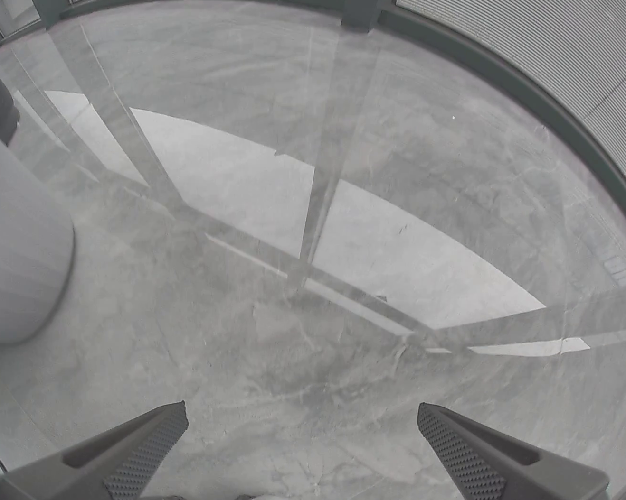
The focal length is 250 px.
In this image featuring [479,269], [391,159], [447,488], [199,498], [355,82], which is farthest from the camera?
[355,82]

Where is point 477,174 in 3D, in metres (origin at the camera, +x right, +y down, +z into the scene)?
(0.233, -0.113, 0.312)

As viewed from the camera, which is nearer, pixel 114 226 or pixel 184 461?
pixel 184 461

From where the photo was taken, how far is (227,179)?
0.826 ft

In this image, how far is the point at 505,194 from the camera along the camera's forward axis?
0.309 metres

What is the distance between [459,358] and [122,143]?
0.470m

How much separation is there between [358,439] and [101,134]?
0.484 meters

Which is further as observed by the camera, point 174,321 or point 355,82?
point 355,82

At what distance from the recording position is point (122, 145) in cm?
25.8

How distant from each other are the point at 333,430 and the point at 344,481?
0.051m

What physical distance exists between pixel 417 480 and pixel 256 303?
22.8cm

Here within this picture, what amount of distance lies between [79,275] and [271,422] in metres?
0.245

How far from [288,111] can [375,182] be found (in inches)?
5.91

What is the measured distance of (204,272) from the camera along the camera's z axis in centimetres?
21.1

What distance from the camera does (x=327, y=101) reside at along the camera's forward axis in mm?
324

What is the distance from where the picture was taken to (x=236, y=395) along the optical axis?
173 millimetres

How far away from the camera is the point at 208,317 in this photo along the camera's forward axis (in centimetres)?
19.6

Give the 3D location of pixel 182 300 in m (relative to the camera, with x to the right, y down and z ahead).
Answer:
(-0.117, 0.043, 0.198)

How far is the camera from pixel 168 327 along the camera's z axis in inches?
7.38

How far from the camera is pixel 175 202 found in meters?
0.235

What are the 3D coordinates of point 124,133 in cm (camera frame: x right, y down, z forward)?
(-25.1, -16.8, 26.7)

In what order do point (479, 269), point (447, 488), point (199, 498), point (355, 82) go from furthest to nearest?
1. point (355, 82)
2. point (479, 269)
3. point (447, 488)
4. point (199, 498)

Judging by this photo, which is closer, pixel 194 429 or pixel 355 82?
pixel 194 429
